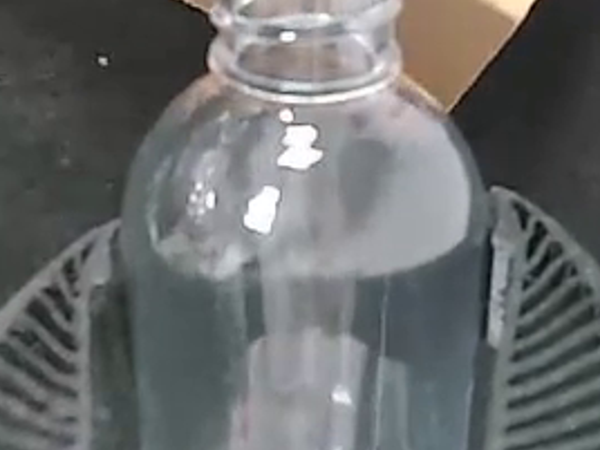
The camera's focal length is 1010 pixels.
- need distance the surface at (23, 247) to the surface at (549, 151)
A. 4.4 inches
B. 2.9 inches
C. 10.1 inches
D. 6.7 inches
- A
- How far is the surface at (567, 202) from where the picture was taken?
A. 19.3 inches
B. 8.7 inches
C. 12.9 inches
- B
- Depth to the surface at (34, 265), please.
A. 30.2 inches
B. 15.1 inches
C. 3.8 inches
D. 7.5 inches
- D
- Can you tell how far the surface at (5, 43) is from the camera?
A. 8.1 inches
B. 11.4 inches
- A
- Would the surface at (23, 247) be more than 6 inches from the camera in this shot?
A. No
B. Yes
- B
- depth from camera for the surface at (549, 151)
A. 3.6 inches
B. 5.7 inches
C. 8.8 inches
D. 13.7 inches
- C
